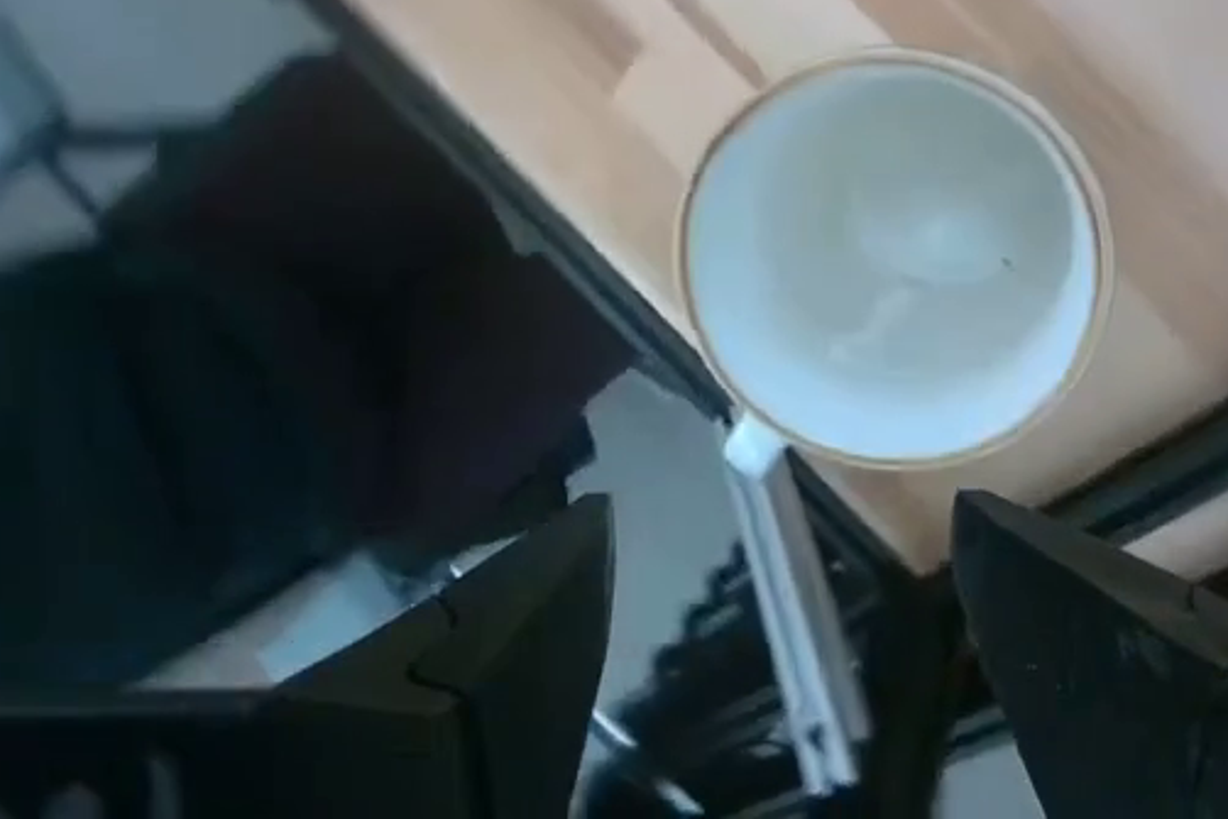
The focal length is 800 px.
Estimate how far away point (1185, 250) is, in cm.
24.8
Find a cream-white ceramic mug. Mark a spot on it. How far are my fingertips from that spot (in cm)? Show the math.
Where the fingertips would meet: at (784, 517), depth ≈ 10.9 cm
Cream-white ceramic mug: at (896, 240), depth ≈ 28.2 cm
Forward = object depth − fingertip depth = 28.2 − 10.9 = 17.3 cm
Right of the fingertips ≈ 5.7 cm
Down from the fingertips ≈ -6.9 cm
Straight-line distance = √(forward² + right² + down²) = √(17.3² + 5.7² + (-6.9)²) = 19.5 cm
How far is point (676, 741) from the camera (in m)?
0.444
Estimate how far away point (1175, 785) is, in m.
0.063
